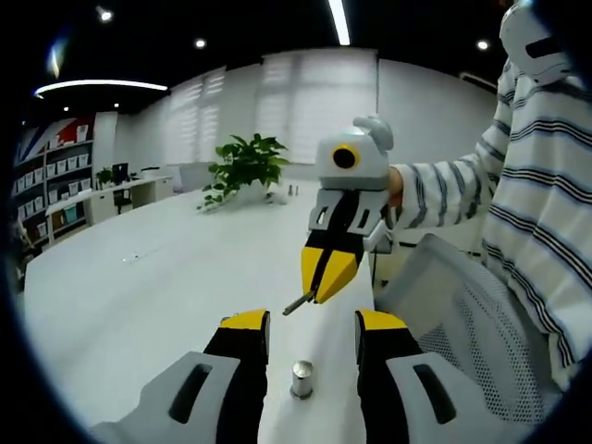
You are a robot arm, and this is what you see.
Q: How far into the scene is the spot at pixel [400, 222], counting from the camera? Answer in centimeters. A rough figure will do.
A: 26 cm
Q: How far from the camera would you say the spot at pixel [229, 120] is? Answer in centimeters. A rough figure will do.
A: 257 cm
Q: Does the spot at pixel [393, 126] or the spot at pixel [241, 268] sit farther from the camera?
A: the spot at pixel [393, 126]
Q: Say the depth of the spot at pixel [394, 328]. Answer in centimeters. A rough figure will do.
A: 8 cm
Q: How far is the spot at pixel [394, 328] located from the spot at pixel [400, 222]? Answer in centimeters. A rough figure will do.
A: 21 cm
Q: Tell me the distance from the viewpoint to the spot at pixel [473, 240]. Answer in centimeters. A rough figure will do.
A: 212 cm
